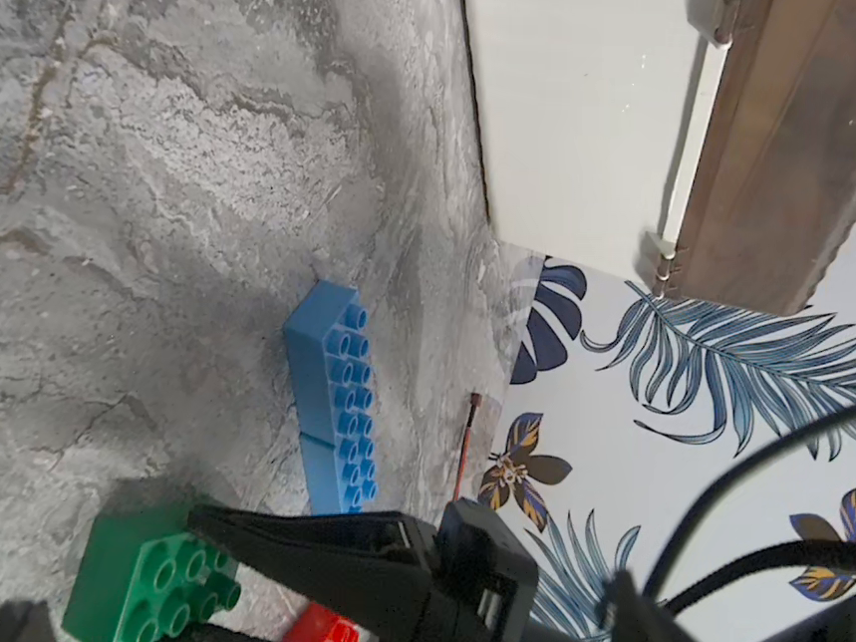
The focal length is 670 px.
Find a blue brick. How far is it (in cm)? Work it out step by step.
Location: (323, 332)
Edge pixels: (322, 281), (334, 445)
Apparent span = sqrt((334 - 322)^2 + (445 - 281)^2) = 164 px
Real span ≈ 7.0 cm
Distance = focal length * real span / apparent span = 670 * 7.0 / 164 = 28.6 cm
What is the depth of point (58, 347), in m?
0.172
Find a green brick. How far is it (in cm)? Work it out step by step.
Location: (157, 581)
Edge pixels: (110, 516), (168, 637)
Apparent span = sqrt((168 - 110)^2 + (637 - 516)^2) = 134 px
Real span ≈ 4.1 cm
Distance = focal length * real span / apparent span = 670 * 4.1 / 134 = 20.5 cm
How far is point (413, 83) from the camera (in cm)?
33.6
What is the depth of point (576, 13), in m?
0.331
